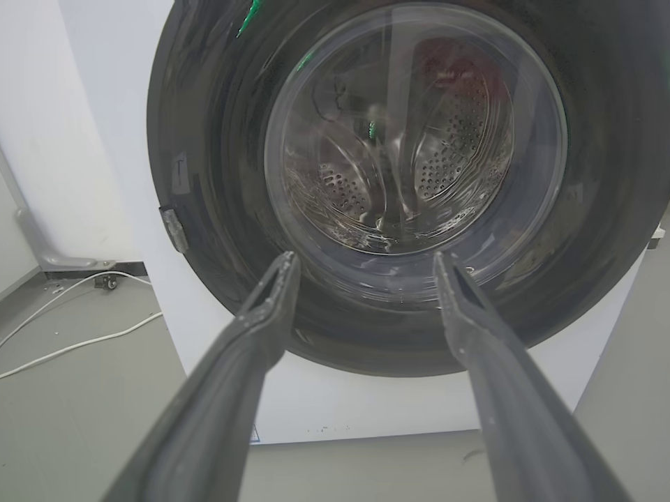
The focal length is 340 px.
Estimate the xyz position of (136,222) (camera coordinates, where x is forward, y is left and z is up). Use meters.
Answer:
(0.376, 0.204, 0.030)

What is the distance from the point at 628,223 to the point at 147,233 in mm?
501

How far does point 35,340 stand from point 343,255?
37.41 inches

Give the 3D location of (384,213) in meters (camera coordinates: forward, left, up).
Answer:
(0.430, -0.063, 0.049)

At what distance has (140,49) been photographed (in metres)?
0.295

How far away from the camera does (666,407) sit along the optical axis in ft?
1.804

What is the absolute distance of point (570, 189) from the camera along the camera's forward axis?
1.051 feet

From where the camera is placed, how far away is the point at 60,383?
2.623 feet

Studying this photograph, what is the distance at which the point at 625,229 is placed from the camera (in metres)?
0.316

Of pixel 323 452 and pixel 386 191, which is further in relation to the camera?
pixel 323 452

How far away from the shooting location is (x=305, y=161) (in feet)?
1.244

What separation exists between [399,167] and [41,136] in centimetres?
94.1

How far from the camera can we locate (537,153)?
333 millimetres

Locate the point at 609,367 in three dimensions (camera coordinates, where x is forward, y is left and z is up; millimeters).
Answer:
(640, -566, -244)

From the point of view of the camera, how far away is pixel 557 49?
0.857 ft

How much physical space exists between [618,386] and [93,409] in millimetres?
1041

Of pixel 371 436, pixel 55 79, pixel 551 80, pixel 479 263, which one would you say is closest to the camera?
pixel 551 80

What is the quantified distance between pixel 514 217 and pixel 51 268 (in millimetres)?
1264

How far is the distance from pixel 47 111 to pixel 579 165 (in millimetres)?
1087

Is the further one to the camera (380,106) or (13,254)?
(13,254)

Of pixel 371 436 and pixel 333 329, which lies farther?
pixel 371 436

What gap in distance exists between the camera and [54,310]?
104.6cm

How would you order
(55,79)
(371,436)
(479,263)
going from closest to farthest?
(479,263)
(371,436)
(55,79)
